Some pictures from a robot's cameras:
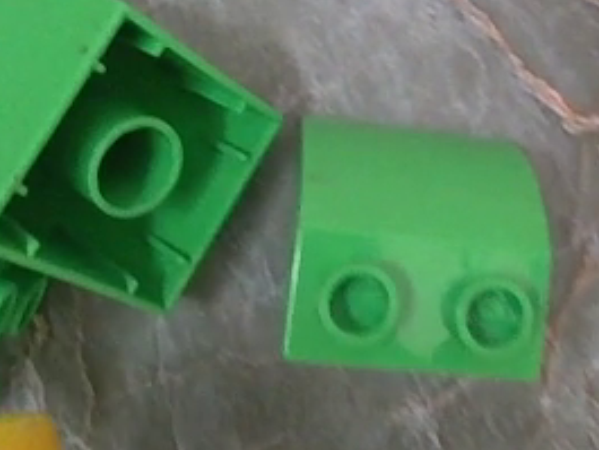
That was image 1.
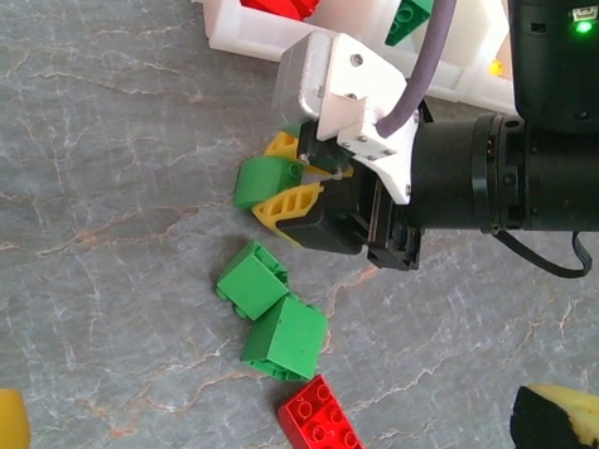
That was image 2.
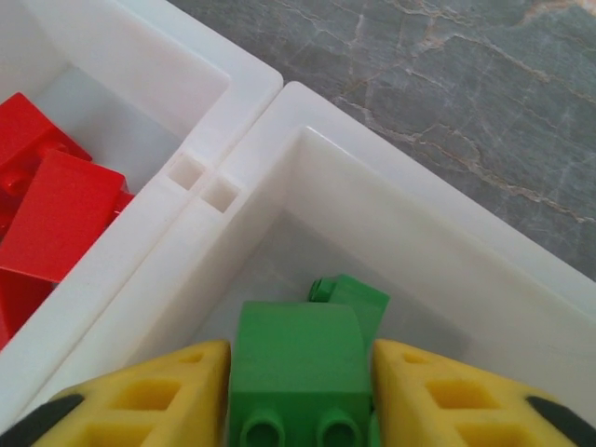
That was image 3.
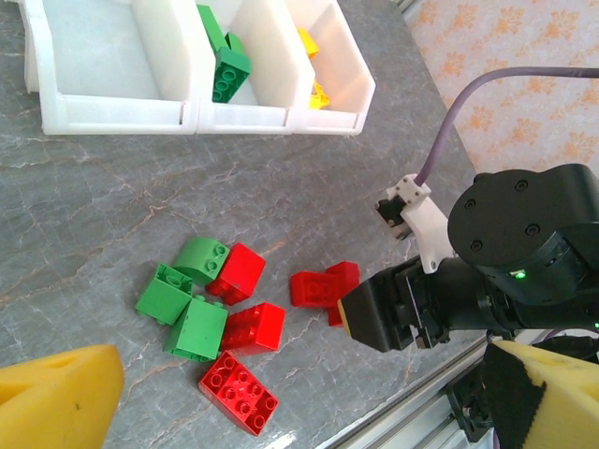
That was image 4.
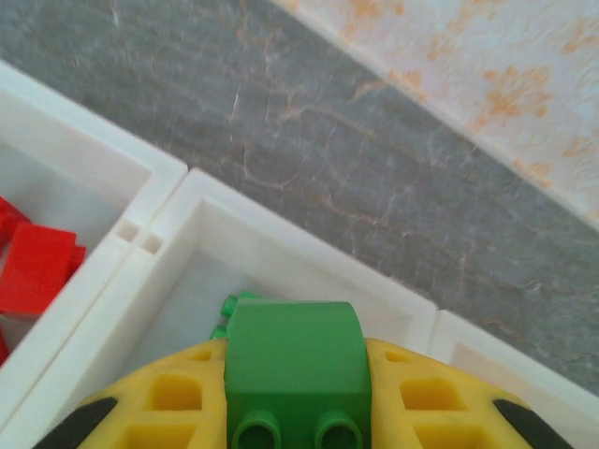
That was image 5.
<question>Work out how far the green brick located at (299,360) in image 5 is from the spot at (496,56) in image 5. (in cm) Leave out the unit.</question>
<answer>29.3</answer>
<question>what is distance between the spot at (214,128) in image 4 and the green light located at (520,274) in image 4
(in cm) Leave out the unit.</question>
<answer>27.8</answer>
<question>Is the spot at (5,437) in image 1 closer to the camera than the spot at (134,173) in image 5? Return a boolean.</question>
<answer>True</answer>
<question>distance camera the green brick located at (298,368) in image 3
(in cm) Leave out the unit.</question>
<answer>7.5</answer>
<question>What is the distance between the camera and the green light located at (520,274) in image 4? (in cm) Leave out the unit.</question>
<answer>18.3</answer>
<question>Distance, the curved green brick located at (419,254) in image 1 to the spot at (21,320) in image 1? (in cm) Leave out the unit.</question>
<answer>5.5</answer>
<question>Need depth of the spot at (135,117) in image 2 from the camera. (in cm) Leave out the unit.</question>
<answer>29.9</answer>
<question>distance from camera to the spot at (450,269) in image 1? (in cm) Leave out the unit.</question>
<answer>10.6</answer>
